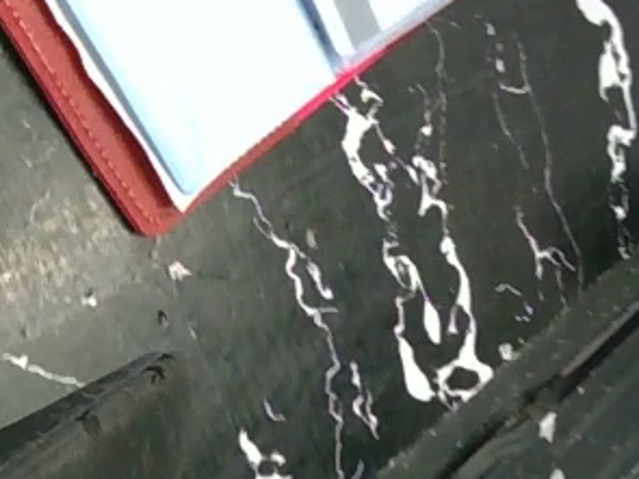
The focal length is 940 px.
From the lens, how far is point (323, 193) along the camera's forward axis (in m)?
0.29

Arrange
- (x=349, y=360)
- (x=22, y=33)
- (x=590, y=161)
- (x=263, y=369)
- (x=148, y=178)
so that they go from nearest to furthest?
1. (x=22, y=33)
2. (x=148, y=178)
3. (x=263, y=369)
4. (x=349, y=360)
5. (x=590, y=161)

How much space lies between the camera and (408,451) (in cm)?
32.1

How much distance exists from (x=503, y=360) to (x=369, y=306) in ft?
0.24

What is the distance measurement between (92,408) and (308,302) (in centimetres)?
16.9

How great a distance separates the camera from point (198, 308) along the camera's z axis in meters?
0.27

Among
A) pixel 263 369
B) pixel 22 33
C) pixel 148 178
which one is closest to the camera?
pixel 22 33

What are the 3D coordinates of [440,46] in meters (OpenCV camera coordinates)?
(0.042, -0.065, 0.318)

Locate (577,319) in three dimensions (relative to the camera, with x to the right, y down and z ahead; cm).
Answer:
(10.7, 3.3, 37.9)

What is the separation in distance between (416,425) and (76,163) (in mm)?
146

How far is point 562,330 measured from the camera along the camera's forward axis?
0.37 m

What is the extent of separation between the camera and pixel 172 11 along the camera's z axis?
0.806 ft

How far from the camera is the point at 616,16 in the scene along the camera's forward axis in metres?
0.38

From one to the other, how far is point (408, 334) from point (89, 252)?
0.379ft

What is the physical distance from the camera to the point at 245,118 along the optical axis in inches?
10.32

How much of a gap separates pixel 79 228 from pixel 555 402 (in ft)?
0.70

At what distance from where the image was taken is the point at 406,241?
0.31m

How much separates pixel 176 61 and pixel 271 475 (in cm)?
12.3

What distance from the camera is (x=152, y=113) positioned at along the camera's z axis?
244mm

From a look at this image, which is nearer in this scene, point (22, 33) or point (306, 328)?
point (22, 33)

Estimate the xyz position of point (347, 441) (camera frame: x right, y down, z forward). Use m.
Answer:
(0.010, 0.065, 0.303)

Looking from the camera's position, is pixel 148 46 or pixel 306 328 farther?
pixel 306 328
